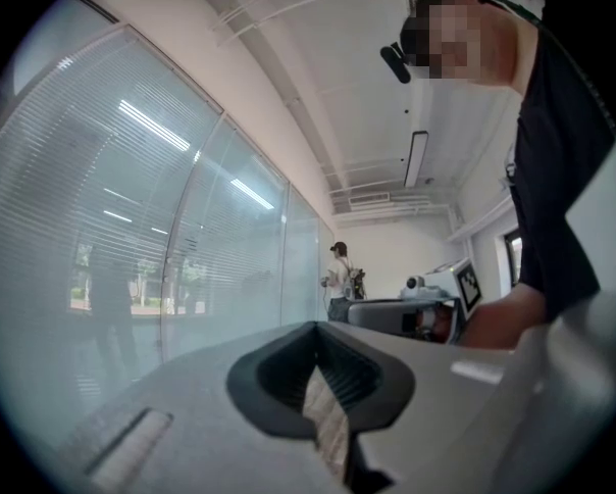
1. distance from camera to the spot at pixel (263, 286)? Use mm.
1281mm
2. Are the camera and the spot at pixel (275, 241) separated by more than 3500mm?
no
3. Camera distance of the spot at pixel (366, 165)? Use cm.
273.3cm
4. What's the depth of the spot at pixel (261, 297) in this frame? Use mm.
1241mm
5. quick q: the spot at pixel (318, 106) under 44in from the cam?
no
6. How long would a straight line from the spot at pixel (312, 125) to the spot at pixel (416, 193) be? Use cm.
258.9cm
